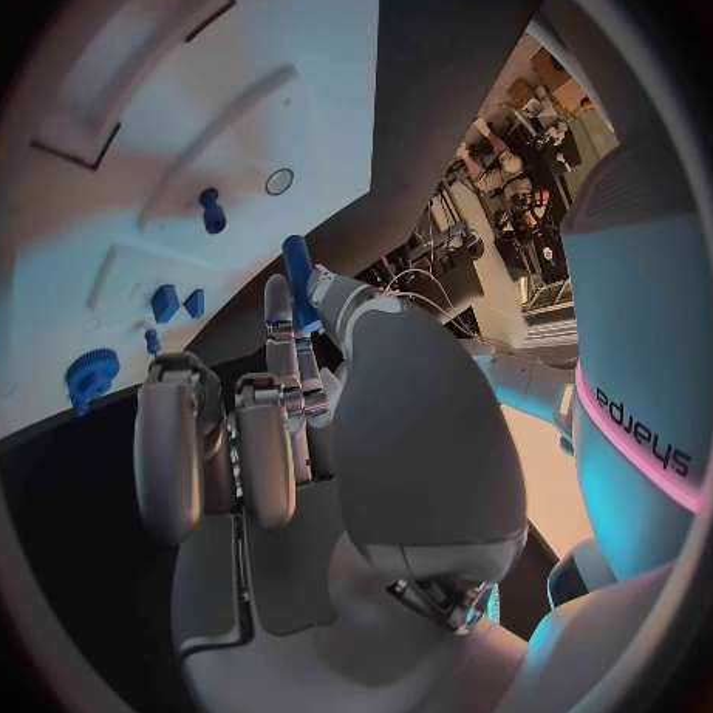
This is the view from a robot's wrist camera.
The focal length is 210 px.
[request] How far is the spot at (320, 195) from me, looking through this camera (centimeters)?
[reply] 16.9 cm
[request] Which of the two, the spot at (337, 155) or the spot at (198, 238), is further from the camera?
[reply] The spot at (337, 155)
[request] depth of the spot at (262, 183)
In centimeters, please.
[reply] 11.0 cm
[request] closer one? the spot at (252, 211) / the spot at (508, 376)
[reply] The spot at (252, 211)
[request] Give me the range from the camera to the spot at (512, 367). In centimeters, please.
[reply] 38.2 cm
